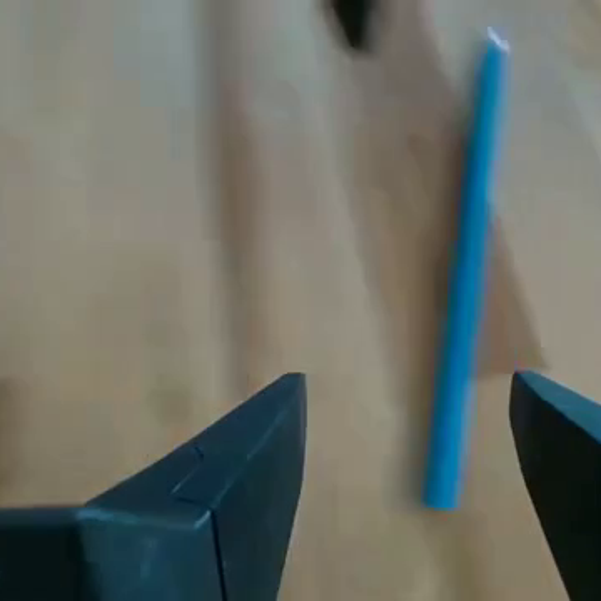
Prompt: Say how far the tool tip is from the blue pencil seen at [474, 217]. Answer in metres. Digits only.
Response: 0.080

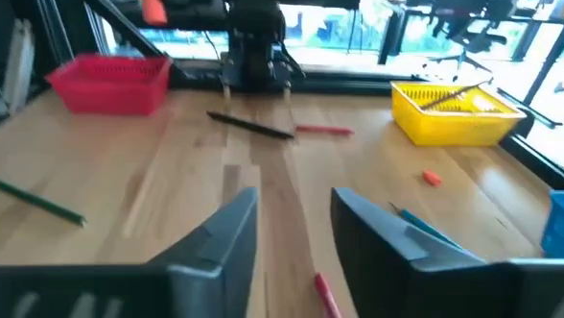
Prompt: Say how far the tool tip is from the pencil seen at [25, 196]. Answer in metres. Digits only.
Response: 0.328

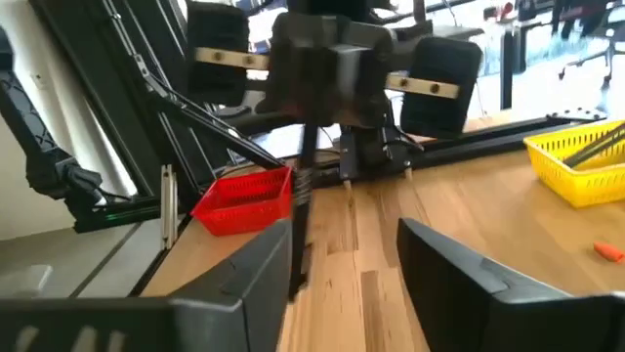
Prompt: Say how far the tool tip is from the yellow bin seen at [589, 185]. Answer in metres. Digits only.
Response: 0.393

